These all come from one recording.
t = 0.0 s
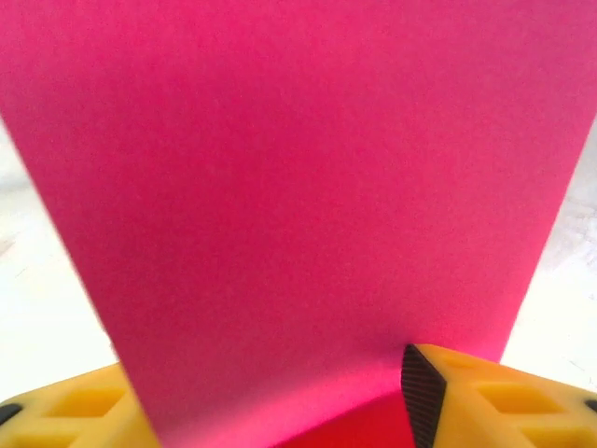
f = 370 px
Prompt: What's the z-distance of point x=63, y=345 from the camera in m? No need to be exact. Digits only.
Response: 0.13

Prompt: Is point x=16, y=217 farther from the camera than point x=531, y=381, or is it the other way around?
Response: point x=16, y=217

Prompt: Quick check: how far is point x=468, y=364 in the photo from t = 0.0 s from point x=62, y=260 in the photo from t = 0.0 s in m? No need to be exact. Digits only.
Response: 0.12

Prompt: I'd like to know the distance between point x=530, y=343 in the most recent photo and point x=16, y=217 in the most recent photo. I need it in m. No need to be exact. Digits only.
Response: 0.18

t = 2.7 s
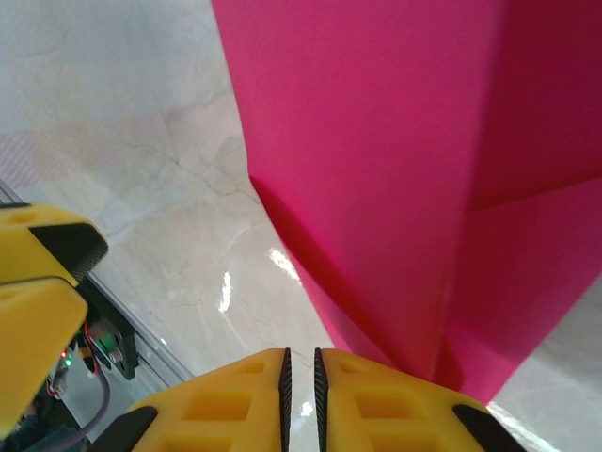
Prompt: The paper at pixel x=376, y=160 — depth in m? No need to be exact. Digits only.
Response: 0.09

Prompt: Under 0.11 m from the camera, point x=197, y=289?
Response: No.

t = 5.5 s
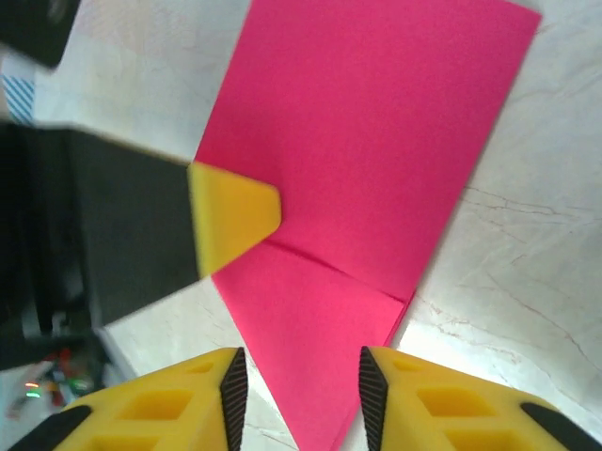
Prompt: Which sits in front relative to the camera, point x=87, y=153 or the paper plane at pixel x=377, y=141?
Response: point x=87, y=153

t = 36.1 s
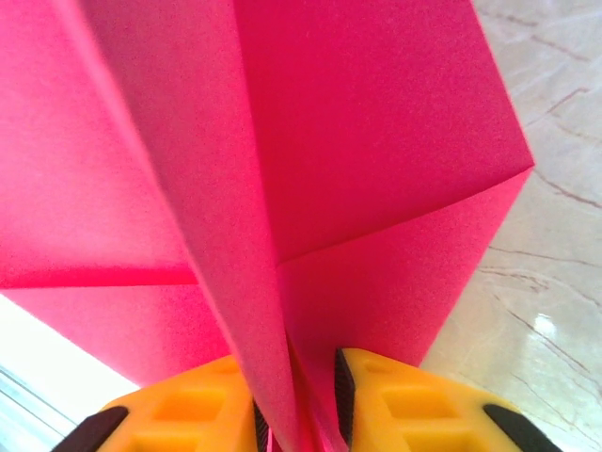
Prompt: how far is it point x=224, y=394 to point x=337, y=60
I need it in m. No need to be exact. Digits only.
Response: 0.06

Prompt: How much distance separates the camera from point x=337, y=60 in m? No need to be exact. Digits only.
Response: 0.06

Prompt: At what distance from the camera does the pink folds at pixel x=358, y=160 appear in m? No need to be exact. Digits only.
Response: 0.07

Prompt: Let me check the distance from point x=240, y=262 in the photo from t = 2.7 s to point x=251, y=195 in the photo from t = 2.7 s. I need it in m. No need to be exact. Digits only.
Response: 0.04

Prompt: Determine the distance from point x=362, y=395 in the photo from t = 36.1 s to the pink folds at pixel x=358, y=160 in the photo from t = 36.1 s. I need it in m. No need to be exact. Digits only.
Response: 0.04

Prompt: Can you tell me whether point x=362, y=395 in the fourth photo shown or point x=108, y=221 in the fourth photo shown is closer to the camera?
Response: point x=362, y=395 in the fourth photo shown

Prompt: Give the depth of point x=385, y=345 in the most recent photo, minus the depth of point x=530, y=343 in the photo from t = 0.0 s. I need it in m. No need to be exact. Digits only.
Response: -0.05

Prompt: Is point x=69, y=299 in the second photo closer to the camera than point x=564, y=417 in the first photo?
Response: No.

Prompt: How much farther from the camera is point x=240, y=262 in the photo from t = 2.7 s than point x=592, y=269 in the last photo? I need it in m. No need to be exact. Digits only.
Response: 0.10

